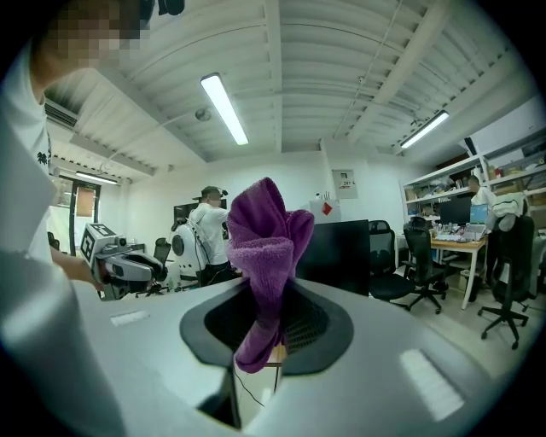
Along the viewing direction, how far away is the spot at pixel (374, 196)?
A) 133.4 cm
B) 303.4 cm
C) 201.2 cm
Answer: C
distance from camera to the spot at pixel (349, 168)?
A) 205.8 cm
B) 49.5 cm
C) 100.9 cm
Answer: A
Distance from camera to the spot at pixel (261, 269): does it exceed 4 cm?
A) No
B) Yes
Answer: B
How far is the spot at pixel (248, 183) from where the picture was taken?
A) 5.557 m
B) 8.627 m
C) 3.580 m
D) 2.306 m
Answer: D
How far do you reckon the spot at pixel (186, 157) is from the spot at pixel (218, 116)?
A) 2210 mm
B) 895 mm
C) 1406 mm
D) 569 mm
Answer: C
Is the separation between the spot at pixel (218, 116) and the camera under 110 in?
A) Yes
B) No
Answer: A
